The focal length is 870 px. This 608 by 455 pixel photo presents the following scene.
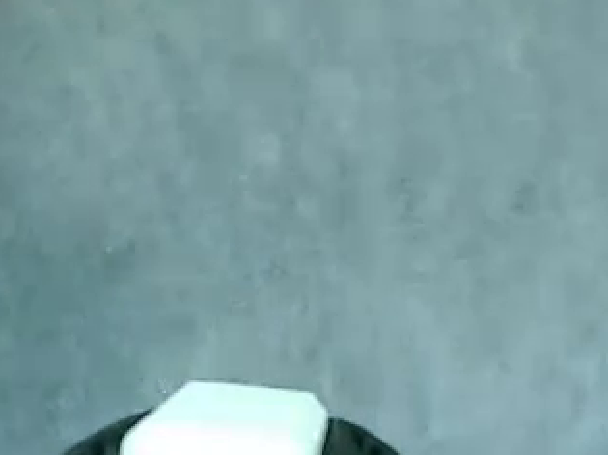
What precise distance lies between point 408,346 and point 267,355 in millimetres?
31

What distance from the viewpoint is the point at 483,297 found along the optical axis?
184 millimetres

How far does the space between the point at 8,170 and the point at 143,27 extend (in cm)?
4.5

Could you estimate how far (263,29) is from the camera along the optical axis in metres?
0.192

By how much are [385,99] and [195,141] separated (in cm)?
4.2

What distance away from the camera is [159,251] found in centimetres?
19.4

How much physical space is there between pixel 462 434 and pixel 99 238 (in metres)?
0.091

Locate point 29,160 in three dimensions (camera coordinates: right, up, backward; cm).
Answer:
(-6.2, 1.5, -19.8)

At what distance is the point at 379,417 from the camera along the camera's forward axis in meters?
0.187

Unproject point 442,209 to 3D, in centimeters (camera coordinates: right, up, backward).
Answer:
(2.9, 0.4, -18.6)

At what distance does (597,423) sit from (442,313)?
3.9 cm

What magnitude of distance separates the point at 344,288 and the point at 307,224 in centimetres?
1.6

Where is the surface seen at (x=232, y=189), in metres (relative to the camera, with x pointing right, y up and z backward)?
(-0.016, 0.008, -0.192)

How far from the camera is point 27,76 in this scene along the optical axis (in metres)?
0.199

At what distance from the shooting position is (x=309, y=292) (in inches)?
7.46

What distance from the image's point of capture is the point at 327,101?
19.0cm

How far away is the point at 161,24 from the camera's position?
0.640 ft

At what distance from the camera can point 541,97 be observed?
0.184 metres
